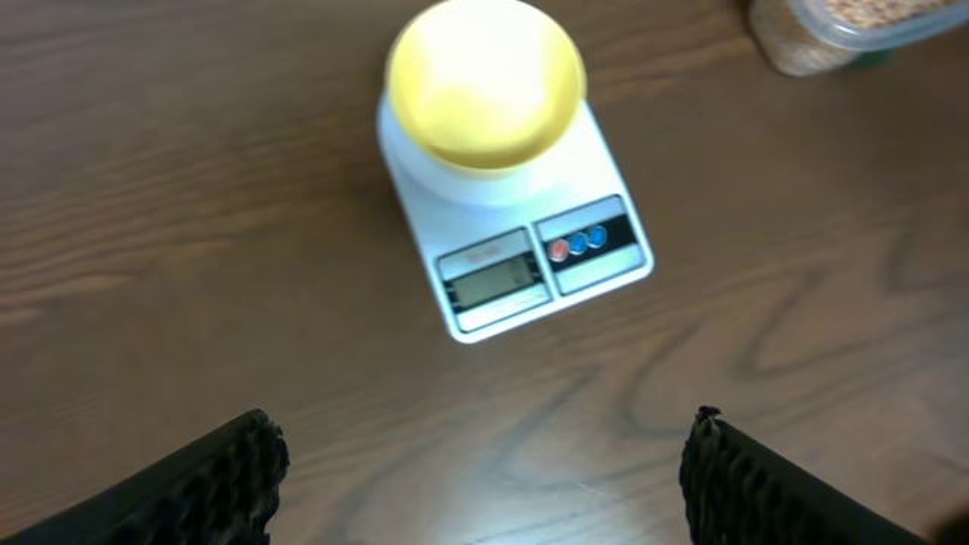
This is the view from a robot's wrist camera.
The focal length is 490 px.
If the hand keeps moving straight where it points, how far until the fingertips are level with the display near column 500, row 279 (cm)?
Around 23 cm forward.
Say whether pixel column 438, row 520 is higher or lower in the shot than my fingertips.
In the shot, pixel column 438, row 520 appears lower than the fingertips.
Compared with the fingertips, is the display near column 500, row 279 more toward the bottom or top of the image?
The display near column 500, row 279 is closer to the top edge than the fingertips.
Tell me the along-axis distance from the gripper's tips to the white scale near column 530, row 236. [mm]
Still 247 mm.
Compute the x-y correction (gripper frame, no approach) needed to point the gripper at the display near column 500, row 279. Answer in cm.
To line the gripper up with the display near column 500, row 279 in its own frame, it should move 1 cm right and 8 cm down.
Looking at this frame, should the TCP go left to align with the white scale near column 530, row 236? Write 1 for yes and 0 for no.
0
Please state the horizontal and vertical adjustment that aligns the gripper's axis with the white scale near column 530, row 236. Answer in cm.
The gripper should go 3 cm right and 6 cm down.
